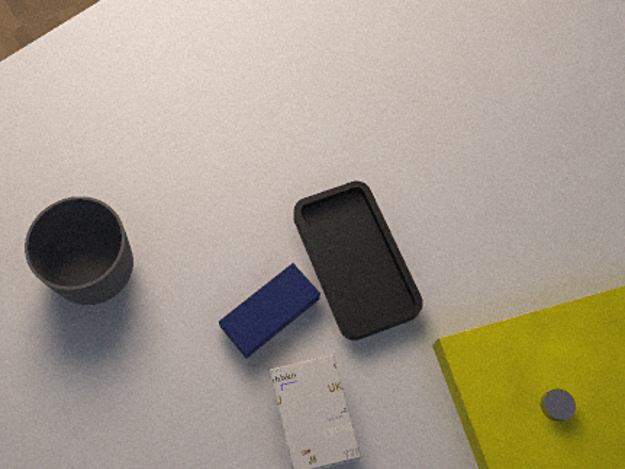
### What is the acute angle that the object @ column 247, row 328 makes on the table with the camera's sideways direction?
Approximately 41°.

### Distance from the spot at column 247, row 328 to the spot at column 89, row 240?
Approximately 140 mm.

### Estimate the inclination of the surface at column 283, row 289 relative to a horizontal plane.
Approximately 0°.

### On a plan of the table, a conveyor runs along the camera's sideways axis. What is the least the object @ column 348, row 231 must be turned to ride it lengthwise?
Approximately 68°.

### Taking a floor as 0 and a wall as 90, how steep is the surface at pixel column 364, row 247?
Approximately 0°.

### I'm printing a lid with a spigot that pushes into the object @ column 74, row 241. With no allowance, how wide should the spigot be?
Approximately 65 mm.

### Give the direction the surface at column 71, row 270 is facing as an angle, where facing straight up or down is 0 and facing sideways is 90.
Approximately 0°.

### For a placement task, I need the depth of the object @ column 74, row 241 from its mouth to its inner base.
Approximately 40 mm.

